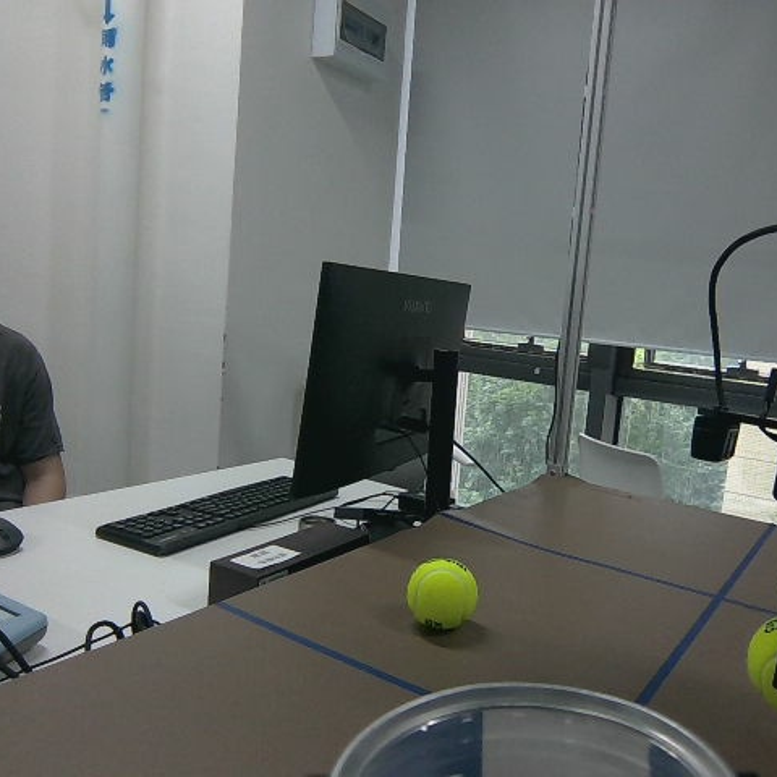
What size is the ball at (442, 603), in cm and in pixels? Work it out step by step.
Real span ≈ 6.6 cm
Endpoints: (442, 559), (442, 630)
Span in the image = 630 - 559 = 71 px
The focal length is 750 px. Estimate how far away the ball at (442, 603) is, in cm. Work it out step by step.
Distance = focal length × real span / span in the image = 750 × 6.6 / 71 = 69.7 cm
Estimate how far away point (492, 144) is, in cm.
260.0
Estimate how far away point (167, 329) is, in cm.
228.3
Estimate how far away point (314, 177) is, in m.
2.41
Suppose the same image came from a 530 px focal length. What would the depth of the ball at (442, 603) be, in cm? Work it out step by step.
Distance = focal length × real span / span in the image = 530 × 6.6 / 71 = 49.3 cm
